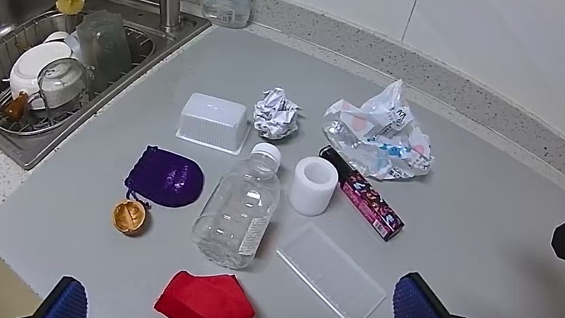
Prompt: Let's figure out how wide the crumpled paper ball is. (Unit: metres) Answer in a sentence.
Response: That'd be about 0.056 m.

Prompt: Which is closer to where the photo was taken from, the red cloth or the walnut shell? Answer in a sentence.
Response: It looks like the red cloth is nearer.

